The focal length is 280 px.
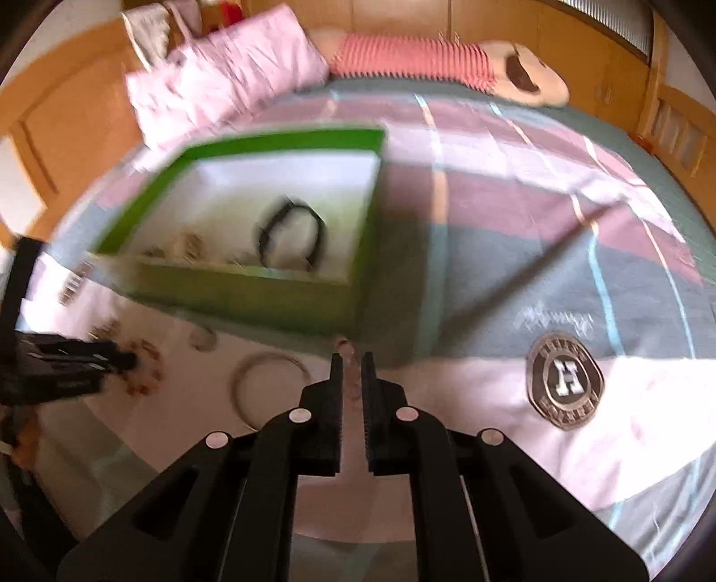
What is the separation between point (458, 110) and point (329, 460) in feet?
2.066

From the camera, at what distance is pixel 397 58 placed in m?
0.643

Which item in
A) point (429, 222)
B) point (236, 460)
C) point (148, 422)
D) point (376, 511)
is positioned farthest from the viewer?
point (429, 222)

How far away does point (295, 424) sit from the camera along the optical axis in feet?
0.236

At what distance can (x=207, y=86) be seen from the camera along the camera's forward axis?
44.8cm

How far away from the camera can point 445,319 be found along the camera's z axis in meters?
0.200

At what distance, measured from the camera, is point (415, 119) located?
438 mm

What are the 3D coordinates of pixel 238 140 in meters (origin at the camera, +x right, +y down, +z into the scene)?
(-0.139, -0.184, 0.278)

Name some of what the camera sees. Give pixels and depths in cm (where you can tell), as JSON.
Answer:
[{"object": "striped plush toy", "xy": [425, 58]}, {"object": "black band", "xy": [291, 237]}, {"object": "patterned bedsheet", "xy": [515, 251], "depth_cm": 23.5}, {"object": "pink pillow", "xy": [224, 81], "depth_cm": 45.2}]

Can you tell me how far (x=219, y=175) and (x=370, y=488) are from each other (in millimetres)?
390

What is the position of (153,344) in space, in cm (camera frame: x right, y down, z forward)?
(-18.3, 4.8, 20.0)

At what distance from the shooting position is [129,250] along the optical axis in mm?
237

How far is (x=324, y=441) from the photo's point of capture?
0.229 feet

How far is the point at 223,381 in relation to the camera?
0.181 metres

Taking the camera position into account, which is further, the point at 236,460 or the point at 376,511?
the point at 376,511

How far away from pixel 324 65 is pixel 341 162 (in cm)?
58.1

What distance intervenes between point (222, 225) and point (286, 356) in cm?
18.1

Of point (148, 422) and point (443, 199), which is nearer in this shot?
point (148, 422)
